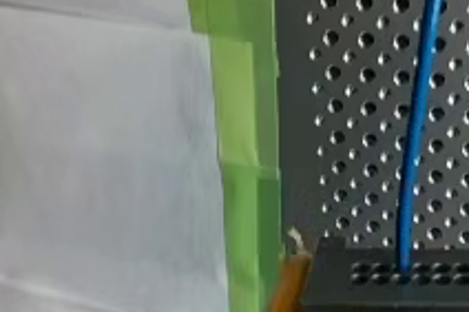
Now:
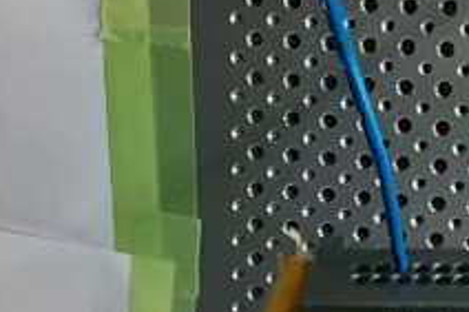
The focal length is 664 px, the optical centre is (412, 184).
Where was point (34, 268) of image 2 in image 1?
[117, 55]
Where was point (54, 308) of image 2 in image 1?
[142, 94]
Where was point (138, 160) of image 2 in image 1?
out of view
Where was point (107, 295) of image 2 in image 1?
[190, 79]
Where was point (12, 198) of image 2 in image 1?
out of view
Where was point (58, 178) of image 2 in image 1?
out of view
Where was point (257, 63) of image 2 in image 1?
out of view
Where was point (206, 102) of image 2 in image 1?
out of view
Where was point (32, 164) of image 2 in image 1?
out of view
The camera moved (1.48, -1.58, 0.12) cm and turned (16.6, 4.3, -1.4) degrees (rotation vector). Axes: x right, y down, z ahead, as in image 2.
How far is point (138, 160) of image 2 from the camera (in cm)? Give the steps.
Same point in image 1: out of view, so can't triangulate
Estimated depth ≈ 37.1 cm
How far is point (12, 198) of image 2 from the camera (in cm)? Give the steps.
Same point in image 1: out of view, so can't triangulate
Estimated depth ≈ 39.0 cm
